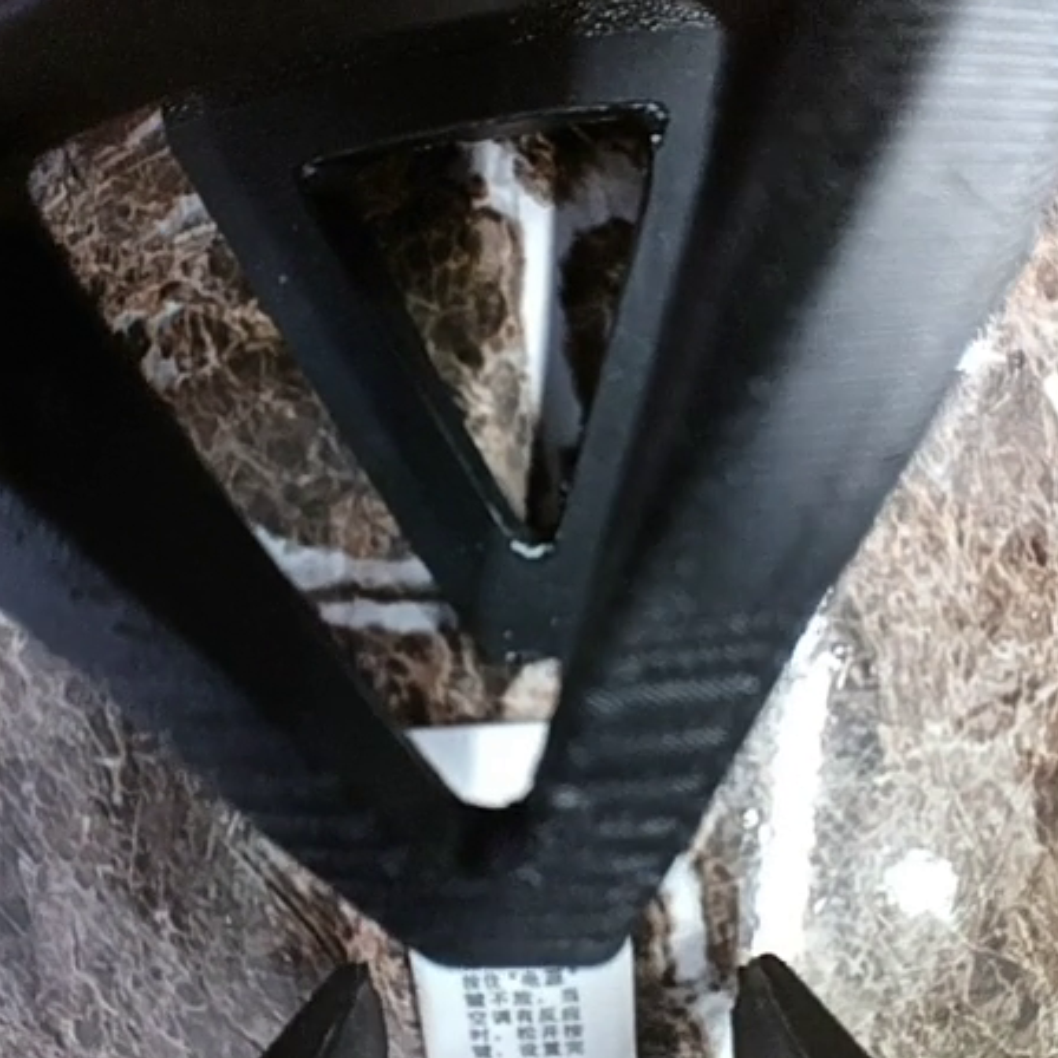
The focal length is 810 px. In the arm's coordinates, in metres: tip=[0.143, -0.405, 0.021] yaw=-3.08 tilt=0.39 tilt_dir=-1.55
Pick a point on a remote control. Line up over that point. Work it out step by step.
Remote control: pixel (527, 1052)
Going straight down, the gripper lands at: (560, 969)
Offset right in the image ≈ -0.005 m
Offset up in the image ≈ -0.014 m
Image right, in the arm's axes = (cos(yaw), sin(yaw)) = (cos(-3.08), sin(-3.08)) = (-0.998, -0.062)
Image up, in the arm's axes = (-sin(yaw), cos(yaw)) = (0.062, -0.998)
Move = offset right × image right + offset up × image up = -0.005 × (-0.998, -0.062) + (-0.014) × (0.062, -0.998) = (0.004, 0.014) m
Goal = tip + move = (0.143, -0.405) + (0.004, 0.014) = (0.147, -0.391) m
Distance to move = √(0.004² + 0.014²) = 0.015 m
Lined up before the move (within 0.02 m)? 0.015 < 0.02, so yes
